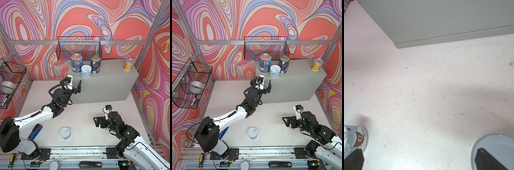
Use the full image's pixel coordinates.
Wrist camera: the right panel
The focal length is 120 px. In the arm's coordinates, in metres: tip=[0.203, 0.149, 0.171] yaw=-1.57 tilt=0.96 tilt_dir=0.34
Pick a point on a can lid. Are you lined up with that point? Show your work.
Can lid: pixel (513, 157)
Where the gripper would land if lowered straight down: (453, 147)
Offset right in the image ≈ 0.082 m
Offset up in the image ≈ -0.008 m
Image right, in the arm's axes = (cos(yaw), sin(yaw)) = (cos(-1.57), sin(-1.57)) = (0.001, -1.000)
Image up, in the arm's axes = (-sin(yaw), cos(yaw)) = (1.000, 0.001)
Move = offset right × image right + offset up × image up = 0.082 × (0.001, -1.000) + (-0.008) × (1.000, 0.001) = (-0.008, -0.082) m
Goal = tip + move = (0.203, 0.149) + (-0.008, -0.082) = (0.195, 0.067) m
Distance to move = √((-0.008)² + (-0.082)²) = 0.082 m
Lined up (within 0.02 m)? 0.082 ≥ 0.02, so no
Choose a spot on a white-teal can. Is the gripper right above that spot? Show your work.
White-teal can: pixel (346, 141)
Where the gripper would land if lowered straight down: (453, 147)
Offset right in the image ≈ -0.230 m
Offset up in the image ≈ 0.012 m
Image right, in the arm's axes = (cos(yaw), sin(yaw)) = (cos(-1.57), sin(-1.57)) = (0.001, -1.000)
Image up, in the arm's axes = (-sin(yaw), cos(yaw)) = (1.000, 0.001)
Move = offset right × image right + offset up × image up = -0.230 × (0.001, -1.000) + 0.012 × (1.000, 0.001) = (0.012, 0.230) m
Goal = tip + move = (0.203, 0.149) + (0.012, 0.230) = (0.215, 0.379) m
Distance to move = √(0.012² + 0.230²) = 0.230 m
Lined up (within 0.02 m)? 0.230 ≥ 0.02, so no
